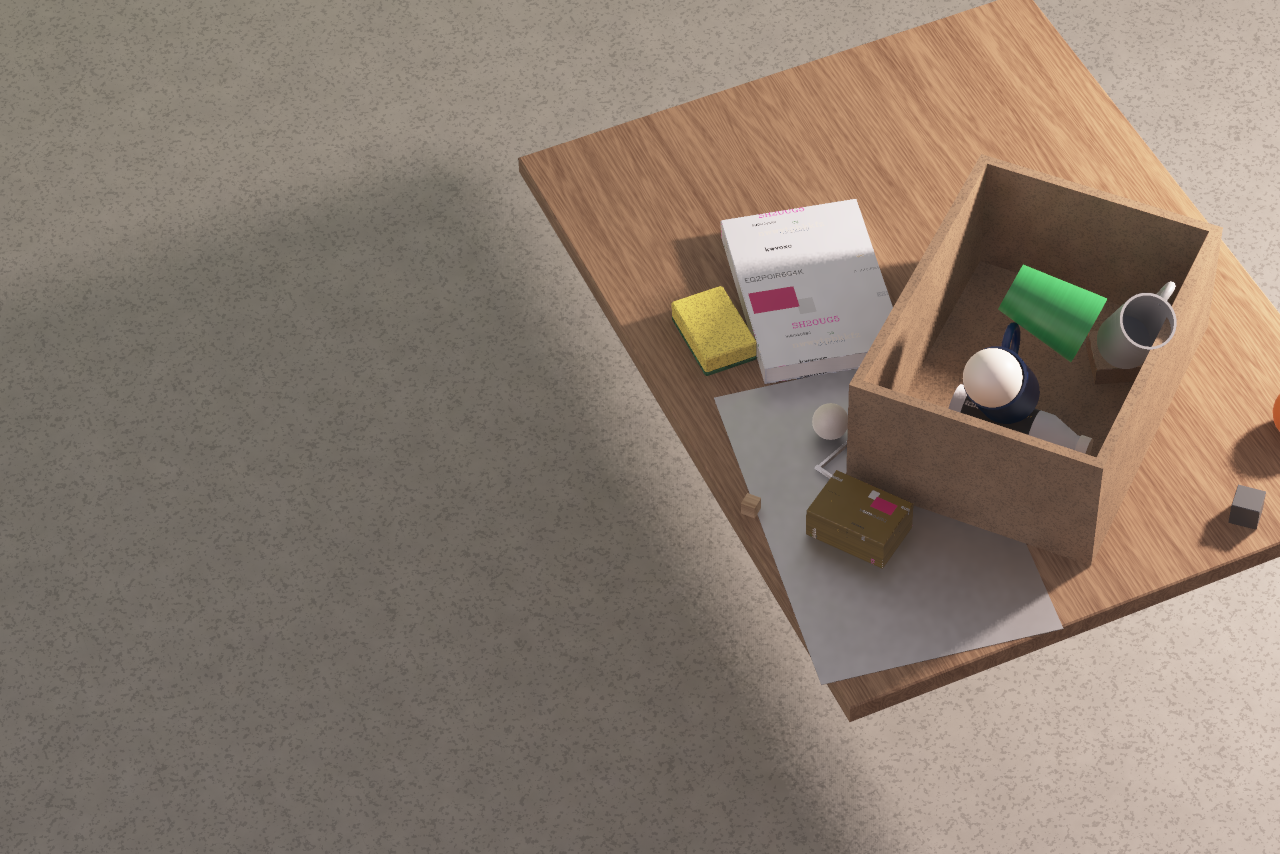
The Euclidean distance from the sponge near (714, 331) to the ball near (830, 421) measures 0.20 m.
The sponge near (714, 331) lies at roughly 3.91 m from the camera.
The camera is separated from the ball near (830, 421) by 3.81 m.
